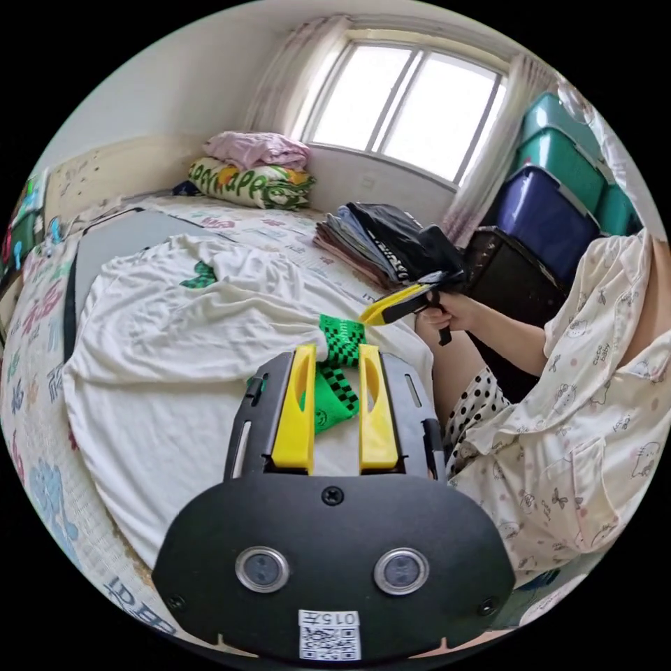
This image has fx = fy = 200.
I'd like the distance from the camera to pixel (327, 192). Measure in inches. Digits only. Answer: 68.9
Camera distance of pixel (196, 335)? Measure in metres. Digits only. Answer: 0.335
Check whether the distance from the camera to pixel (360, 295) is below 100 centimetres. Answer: yes
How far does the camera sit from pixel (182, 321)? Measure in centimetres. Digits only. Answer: 34.4
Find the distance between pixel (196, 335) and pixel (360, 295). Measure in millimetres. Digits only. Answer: 534
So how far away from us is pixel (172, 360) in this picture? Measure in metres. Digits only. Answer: 0.282
